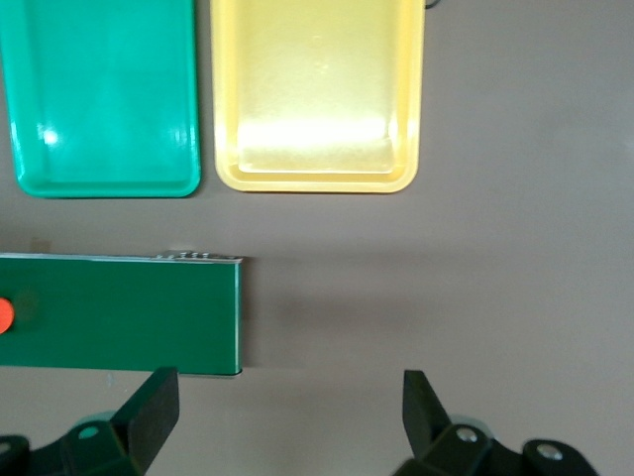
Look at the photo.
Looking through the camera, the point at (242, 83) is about 0.515 m away.
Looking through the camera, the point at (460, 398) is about 0.566 m away.
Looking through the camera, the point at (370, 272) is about 0.546 m away.
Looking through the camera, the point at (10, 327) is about 0.498 m away.
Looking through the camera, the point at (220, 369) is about 0.505 m away.
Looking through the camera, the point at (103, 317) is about 0.495 m away.
